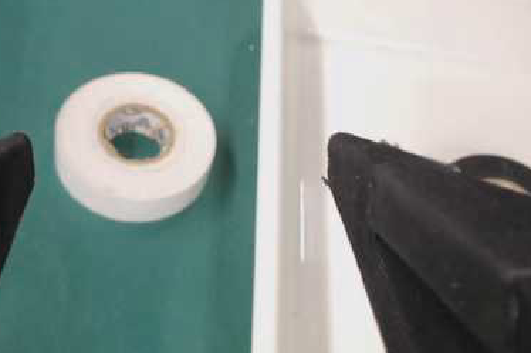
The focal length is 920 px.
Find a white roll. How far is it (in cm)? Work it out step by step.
Position in the image: (122, 189)
Endpoints: (54, 146), (215, 146)
Apparent span = 215 - 54 = 161 px
Actual span ~ 7.5 cm
Distance from the camera = focal length * actual span / apparent span = 920 * 7.5 / 161 = 42.9 cm
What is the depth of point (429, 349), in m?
0.120
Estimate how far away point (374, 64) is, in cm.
51.3
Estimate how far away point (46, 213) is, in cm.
42.0
